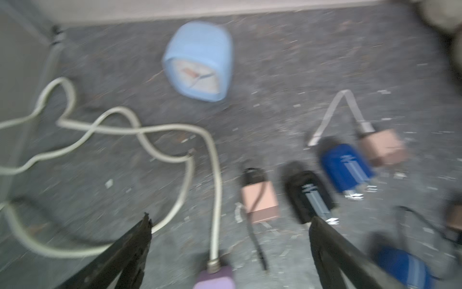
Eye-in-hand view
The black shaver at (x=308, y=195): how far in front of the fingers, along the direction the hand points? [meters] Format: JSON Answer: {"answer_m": 0.093}
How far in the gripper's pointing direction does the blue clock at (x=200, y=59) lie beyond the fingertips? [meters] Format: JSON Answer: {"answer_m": 0.168}
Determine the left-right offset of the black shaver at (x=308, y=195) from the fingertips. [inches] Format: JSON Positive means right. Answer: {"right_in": 4.0}
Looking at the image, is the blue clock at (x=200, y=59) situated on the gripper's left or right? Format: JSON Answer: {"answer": "left"}
